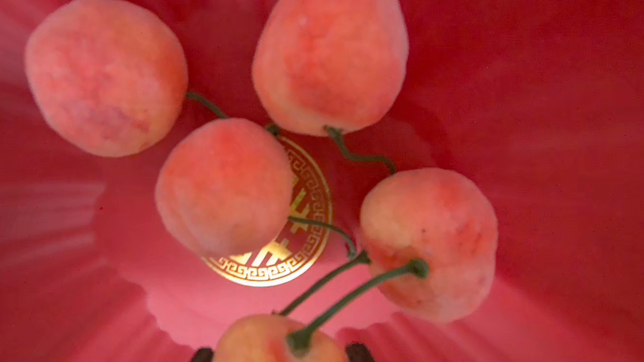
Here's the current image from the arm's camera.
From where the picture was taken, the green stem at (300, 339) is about 8 cm away.
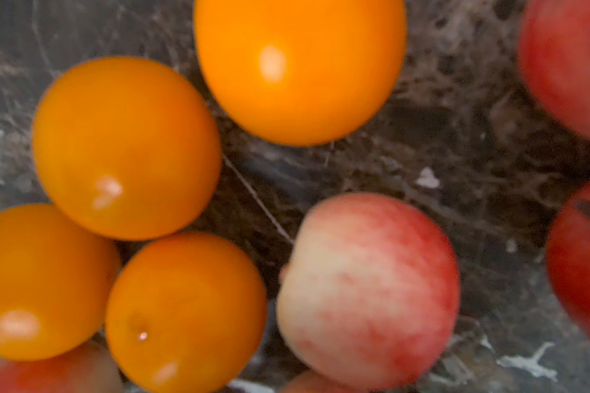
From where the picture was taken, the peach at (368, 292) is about 5 cm away.
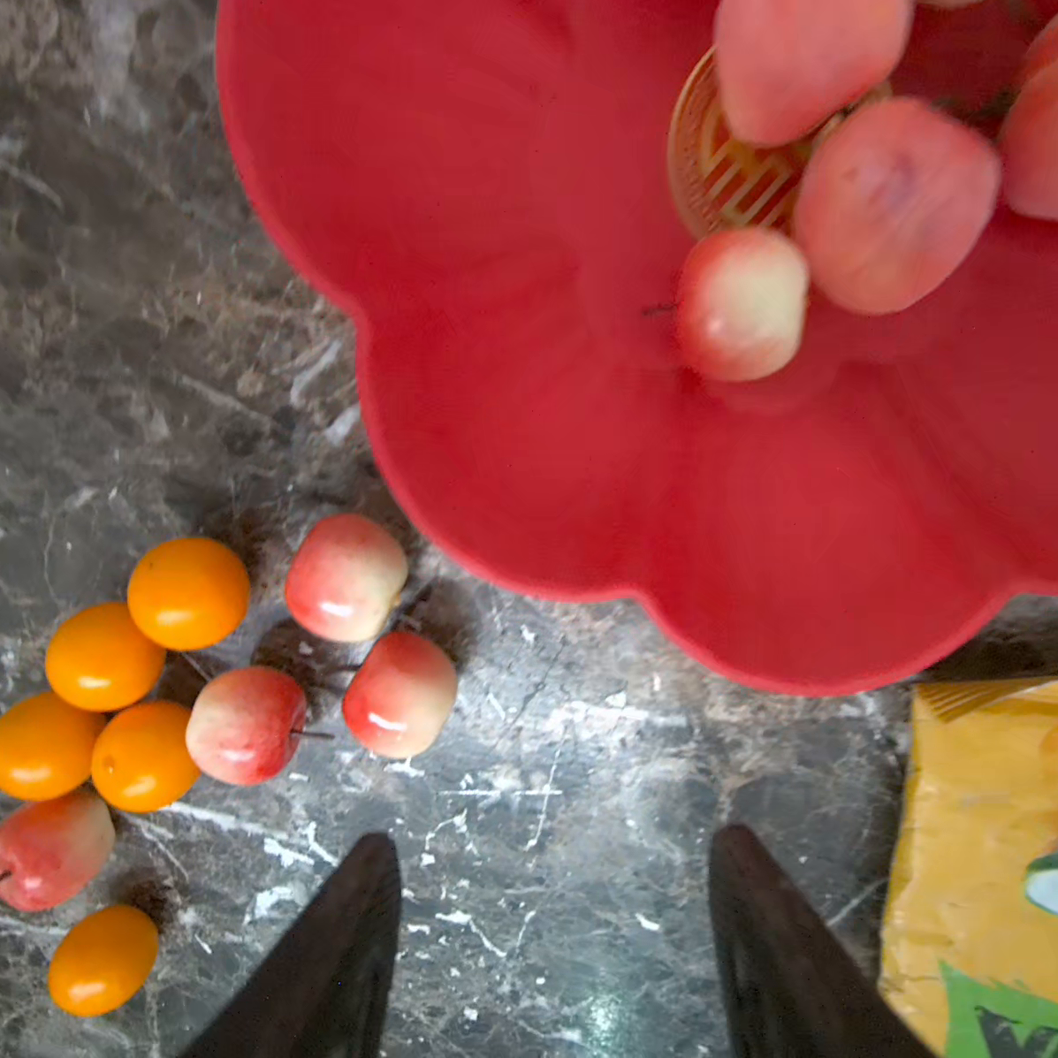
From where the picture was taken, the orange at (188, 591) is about 18 cm away.
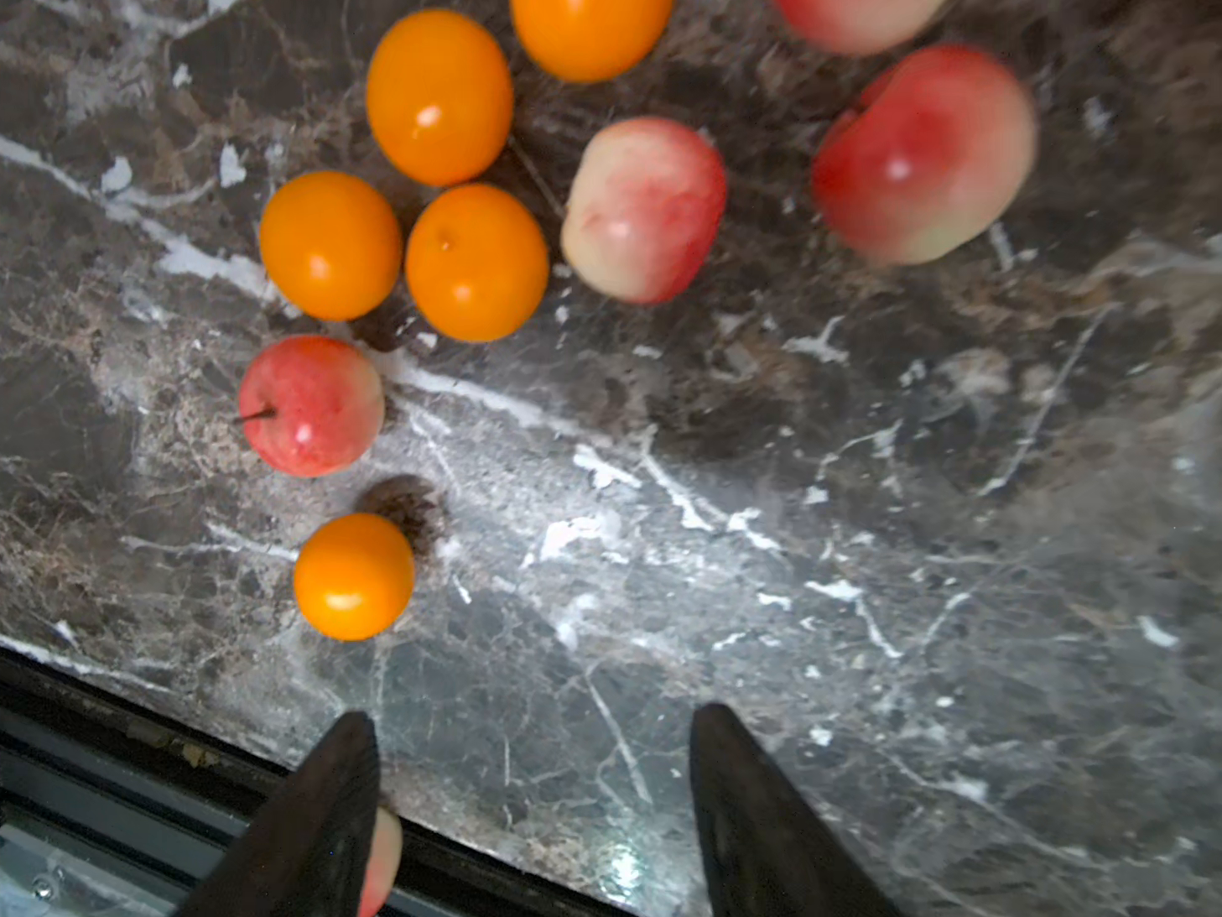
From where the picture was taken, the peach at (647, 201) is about 11 cm away.
